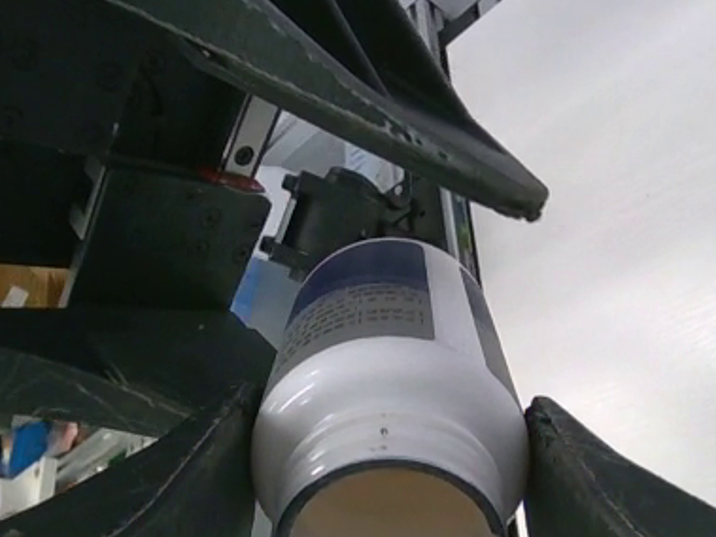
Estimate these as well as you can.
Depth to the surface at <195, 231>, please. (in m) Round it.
Depth: 0.20 m.
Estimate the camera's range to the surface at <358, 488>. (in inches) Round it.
It's 4 in away.
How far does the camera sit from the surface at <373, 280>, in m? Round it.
Close to 0.15 m.
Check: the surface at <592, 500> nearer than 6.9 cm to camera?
No.
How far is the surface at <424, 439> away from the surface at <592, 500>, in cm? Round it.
My estimate is 3 cm.
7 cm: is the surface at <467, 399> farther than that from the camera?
Yes.
